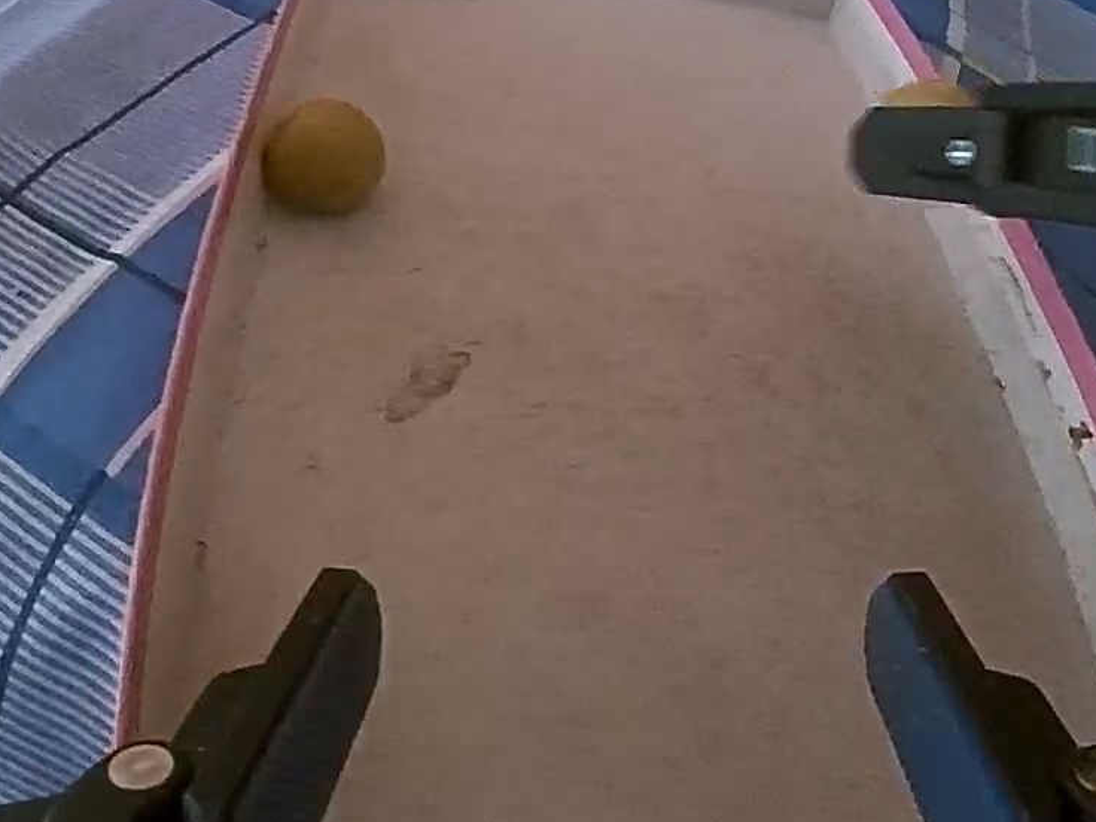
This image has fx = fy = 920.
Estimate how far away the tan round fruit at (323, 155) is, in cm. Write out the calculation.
Physical size ≈ 2.7 cm
Edge pixels: (314, 213), (333, 98)
Size in pixels = √((333 − 314)² + (213 − 98)²) = 117 px
Distance from the camera = focal length × physical size / size in pixels = 920 × 2.7 / 117 = 21.2 cm
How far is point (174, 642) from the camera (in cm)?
13.1
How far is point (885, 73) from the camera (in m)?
0.286
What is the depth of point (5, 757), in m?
0.129
